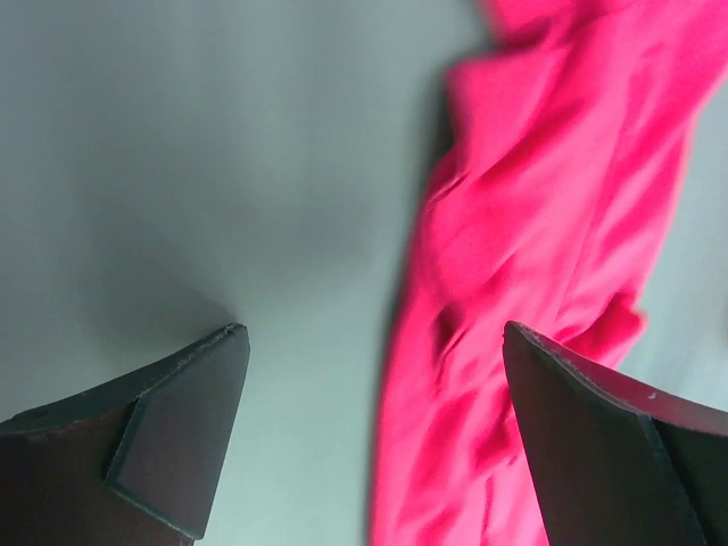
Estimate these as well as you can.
Along the camera's viewing axis, the spot at [222, 88] is 12 centimetres out.
Measured from the camera, the spot at [282, 429] is 17 centimetres away.
Looking at the spot at [122, 390] and the spot at [357, 415], what sits nearer the lens is the spot at [122, 390].
Between the spot at [50, 140] and the spot at [283, 157], the one closer to the camera is the spot at [50, 140].
From the lens, the spot at [400, 47] is about 14 centimetres away.
The distance of the spot at [50, 140] from the spot at [222, 88] is about 4 centimetres.
